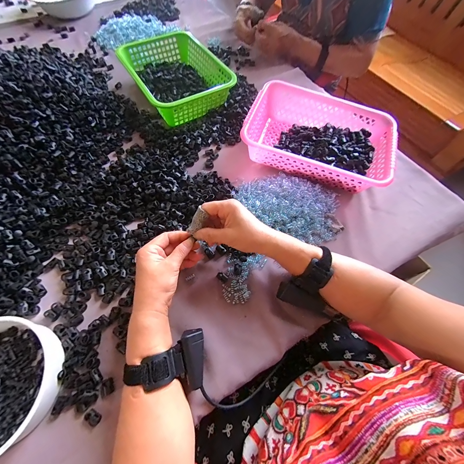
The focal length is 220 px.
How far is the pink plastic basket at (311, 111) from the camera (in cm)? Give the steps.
Opposite edges: (246, 116), (395, 161)
Physical size ≈ 35.7 cm
Size in pixels = √((395 - 246)² + (161 - 116)²) = 156 px
Depth = focal length · physical size / size in pixels = 220 · 35.7 / 156 = 50.3 cm
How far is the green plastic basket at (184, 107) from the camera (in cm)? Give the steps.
Opposite edges: (146, 38), (202, 116)
Physical size ≈ 25.8 cm
Size in pixels = √((202 - 146)² + (116 - 38)²) = 96 px
Depth = focal length · physical size / size in pixels = 220 · 25.8 / 96 = 59.1 cm
